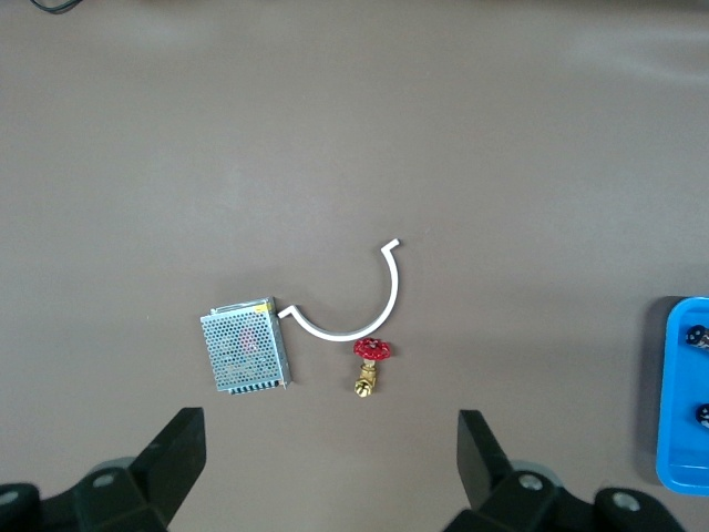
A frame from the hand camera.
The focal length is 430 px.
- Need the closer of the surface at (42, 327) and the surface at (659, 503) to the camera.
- The surface at (659, 503)
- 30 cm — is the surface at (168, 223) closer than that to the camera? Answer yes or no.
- No
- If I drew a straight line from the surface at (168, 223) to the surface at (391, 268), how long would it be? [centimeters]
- ~33.8 cm
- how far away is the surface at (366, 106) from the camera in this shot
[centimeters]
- ~60.1 cm
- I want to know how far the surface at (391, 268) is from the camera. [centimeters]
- ~59.2 cm
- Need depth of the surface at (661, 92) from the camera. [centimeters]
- ~56.6 cm
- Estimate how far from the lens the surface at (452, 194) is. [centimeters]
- ~59.8 cm
